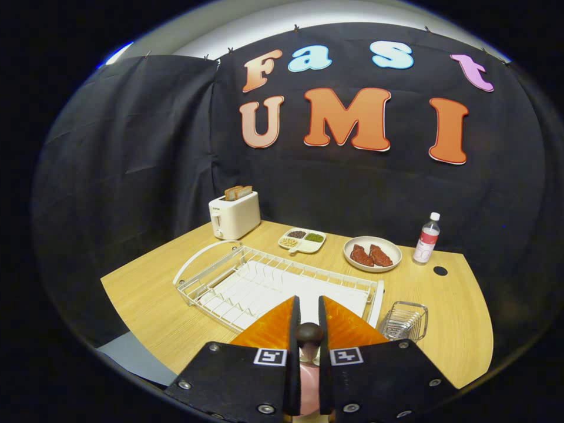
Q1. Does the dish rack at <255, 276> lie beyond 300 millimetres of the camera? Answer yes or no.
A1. Yes

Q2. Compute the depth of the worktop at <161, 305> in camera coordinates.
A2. 346 millimetres

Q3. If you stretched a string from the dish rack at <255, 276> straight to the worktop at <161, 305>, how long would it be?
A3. 275 millimetres

